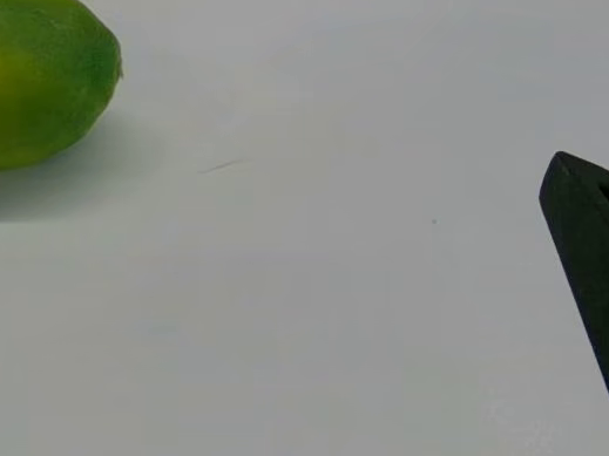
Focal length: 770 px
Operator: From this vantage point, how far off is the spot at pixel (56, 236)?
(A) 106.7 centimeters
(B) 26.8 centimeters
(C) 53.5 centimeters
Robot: B
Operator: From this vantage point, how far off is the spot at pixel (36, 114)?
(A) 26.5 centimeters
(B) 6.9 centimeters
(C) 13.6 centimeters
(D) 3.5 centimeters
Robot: A
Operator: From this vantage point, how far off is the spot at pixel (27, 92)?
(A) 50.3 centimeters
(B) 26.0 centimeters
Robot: B
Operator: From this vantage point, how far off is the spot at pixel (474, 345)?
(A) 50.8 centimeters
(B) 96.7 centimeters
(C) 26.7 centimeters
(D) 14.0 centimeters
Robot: C
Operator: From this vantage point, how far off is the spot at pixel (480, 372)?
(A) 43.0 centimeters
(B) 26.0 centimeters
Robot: B
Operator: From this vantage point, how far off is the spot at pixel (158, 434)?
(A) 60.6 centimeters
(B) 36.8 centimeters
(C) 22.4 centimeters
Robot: C
